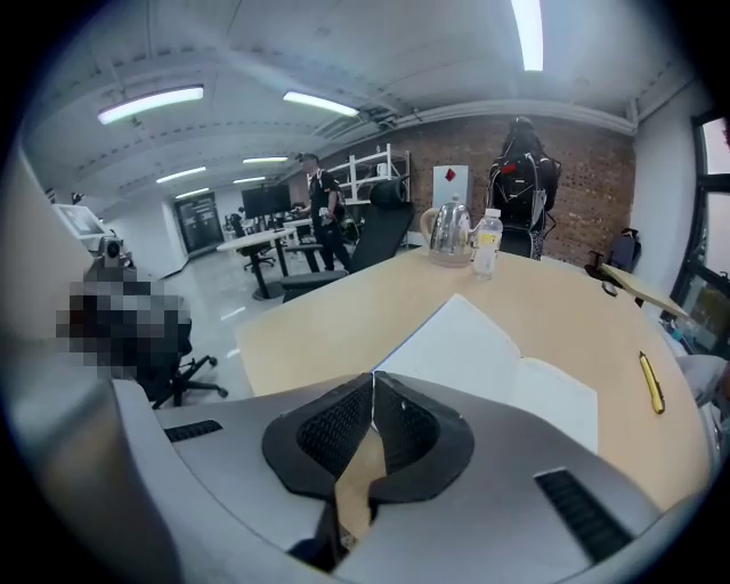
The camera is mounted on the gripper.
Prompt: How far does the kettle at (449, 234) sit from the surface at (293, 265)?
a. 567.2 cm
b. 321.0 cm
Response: b

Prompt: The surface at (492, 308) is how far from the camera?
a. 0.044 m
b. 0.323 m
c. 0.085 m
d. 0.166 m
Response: b

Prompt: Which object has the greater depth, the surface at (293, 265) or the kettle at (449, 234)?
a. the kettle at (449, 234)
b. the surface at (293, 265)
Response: b

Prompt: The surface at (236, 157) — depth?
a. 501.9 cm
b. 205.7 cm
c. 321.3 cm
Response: c

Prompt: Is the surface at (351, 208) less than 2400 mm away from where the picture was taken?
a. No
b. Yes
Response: a

